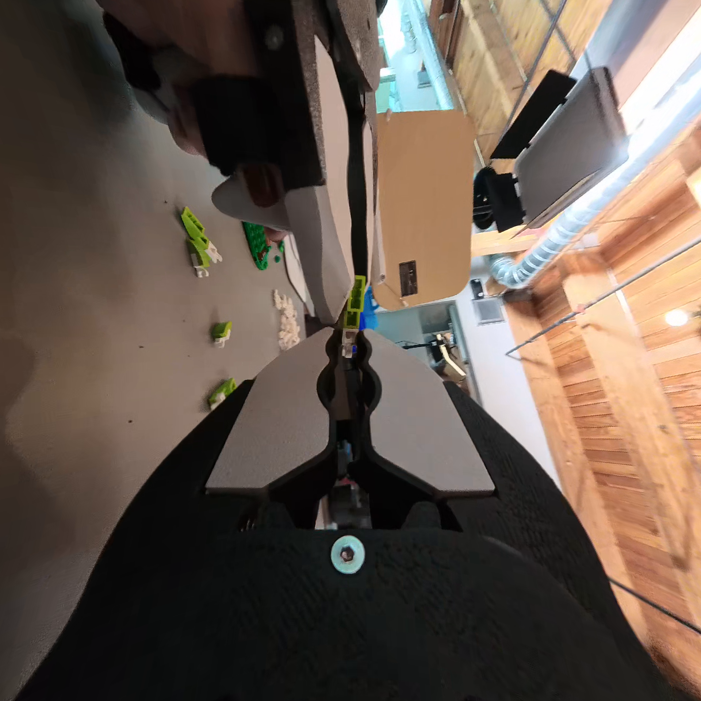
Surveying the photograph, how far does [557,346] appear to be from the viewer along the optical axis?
377.7cm

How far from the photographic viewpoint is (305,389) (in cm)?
9.2

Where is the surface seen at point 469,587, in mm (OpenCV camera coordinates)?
(19, 37, 46)

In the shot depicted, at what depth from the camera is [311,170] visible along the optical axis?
0.094 metres

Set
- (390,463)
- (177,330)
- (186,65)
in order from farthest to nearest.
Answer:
(177,330)
(186,65)
(390,463)

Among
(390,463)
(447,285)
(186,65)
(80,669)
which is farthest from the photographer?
(447,285)

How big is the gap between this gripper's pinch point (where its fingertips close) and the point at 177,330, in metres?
0.089

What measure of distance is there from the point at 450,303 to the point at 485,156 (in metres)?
2.354

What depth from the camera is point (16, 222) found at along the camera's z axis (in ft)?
0.272

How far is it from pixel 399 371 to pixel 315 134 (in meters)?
0.078

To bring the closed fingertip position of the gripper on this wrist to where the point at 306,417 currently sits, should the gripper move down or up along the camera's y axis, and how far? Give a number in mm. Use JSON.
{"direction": "down", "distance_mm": 27}

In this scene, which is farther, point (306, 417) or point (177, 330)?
point (177, 330)

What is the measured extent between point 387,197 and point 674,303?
10.290 ft

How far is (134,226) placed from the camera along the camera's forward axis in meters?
0.132

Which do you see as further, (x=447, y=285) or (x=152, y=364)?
(x=447, y=285)

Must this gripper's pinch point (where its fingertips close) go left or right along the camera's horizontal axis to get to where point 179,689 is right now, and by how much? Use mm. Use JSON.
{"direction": "left", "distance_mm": 21}

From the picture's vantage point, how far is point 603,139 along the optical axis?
1.903ft

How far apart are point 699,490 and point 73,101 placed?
379.8 centimetres

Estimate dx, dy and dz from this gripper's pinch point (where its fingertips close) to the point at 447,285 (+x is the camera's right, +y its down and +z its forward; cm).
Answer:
(21.5, -13.5, 50.2)

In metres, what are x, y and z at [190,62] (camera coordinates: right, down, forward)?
(-0.061, -0.109, 0.111)

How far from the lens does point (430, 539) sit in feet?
0.170

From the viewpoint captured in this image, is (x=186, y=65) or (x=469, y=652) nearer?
(x=469, y=652)

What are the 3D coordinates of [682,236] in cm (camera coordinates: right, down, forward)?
(255.7, -87.7, 226.7)

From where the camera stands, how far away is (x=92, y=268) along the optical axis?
0.106 m

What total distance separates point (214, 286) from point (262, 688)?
0.207 meters

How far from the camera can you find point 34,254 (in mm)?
86

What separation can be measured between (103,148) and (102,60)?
4.3 centimetres
